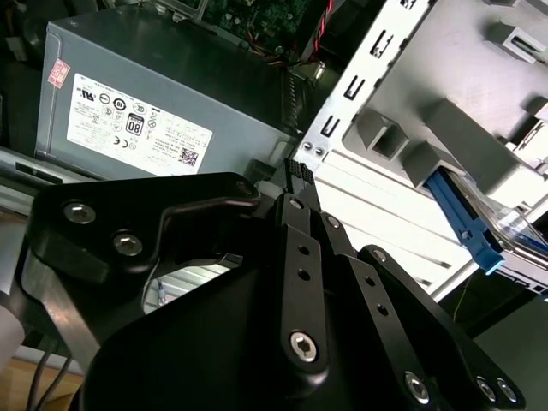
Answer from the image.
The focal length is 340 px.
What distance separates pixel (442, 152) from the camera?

13.5in

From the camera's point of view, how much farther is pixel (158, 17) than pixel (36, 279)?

7.1in

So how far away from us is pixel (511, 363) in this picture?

65.9in

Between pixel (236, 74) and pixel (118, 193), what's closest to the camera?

pixel (118, 193)

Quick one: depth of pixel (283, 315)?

2.7in

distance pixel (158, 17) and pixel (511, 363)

83.8in

